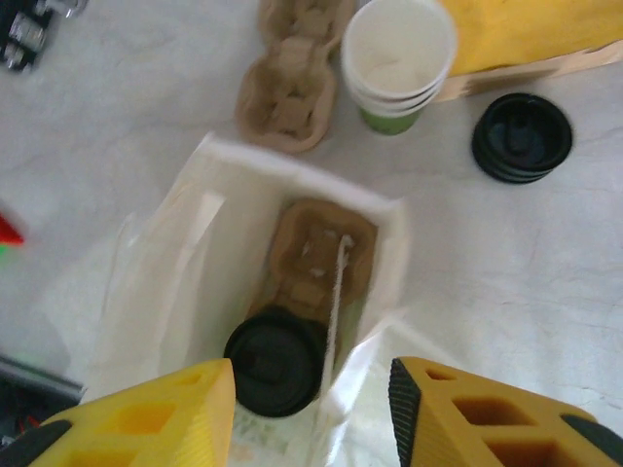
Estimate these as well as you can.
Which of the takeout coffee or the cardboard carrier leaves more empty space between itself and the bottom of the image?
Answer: the cardboard carrier
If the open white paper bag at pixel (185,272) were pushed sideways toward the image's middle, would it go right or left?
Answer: right
